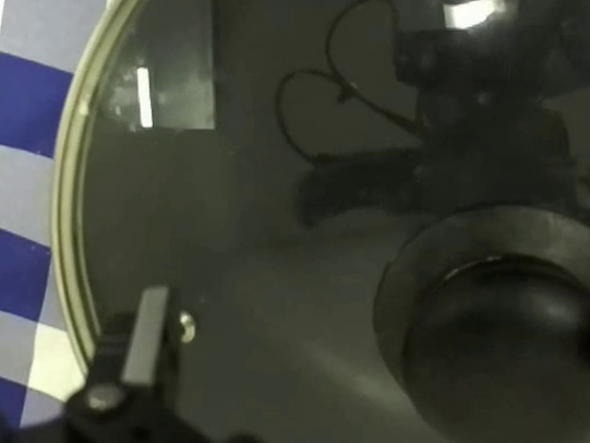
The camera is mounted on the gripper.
From the camera's viewpoint, the closer of the point at [553, 362] and the point at [12, 98] is the point at [553, 362].
The picture puts the point at [136, 408] at a depth of 0.11 m.
The point at [117, 351] appears at a camera distance of 0.13 m.
Comparing the point at [46, 76] and the point at [426, 396], the more distant object is the point at [46, 76].
In this image, the depth of the point at [9, 123] is roughly 0.34 m.
